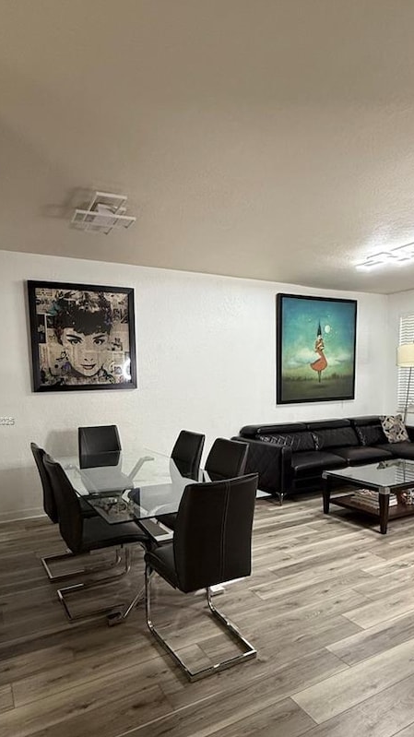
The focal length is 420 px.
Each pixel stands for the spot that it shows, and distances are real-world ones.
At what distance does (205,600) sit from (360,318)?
521 cm

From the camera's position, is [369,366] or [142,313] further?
[369,366]

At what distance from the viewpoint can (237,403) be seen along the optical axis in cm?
538

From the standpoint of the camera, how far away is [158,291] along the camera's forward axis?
4.84 m

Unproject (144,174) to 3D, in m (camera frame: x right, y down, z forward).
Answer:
(-0.39, -1.14, 2.68)

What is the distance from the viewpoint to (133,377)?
182 inches

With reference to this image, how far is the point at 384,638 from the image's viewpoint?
7.05ft

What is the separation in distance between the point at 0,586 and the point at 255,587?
1776 millimetres

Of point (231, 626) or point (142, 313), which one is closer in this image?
point (231, 626)

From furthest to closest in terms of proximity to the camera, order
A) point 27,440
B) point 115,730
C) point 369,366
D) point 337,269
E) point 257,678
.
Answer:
point 369,366
point 337,269
point 27,440
point 257,678
point 115,730

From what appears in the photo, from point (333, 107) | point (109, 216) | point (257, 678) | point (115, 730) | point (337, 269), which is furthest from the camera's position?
point (337, 269)

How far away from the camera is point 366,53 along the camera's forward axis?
184 cm

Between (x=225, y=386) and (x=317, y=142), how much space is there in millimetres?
3208

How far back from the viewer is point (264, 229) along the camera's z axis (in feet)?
12.2

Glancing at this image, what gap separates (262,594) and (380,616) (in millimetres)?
707

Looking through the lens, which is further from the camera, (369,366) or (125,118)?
(369,366)

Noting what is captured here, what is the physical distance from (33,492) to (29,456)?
370 mm

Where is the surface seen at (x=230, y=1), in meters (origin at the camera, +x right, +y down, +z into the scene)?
(0.07, -1.20, 1.57)

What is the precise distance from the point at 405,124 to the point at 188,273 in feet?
9.82

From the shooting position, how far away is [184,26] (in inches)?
65.2

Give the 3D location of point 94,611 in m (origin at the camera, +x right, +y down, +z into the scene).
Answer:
(-0.70, 1.51, 2.39)

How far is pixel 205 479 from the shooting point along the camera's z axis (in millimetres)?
3062

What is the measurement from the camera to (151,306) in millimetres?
4803
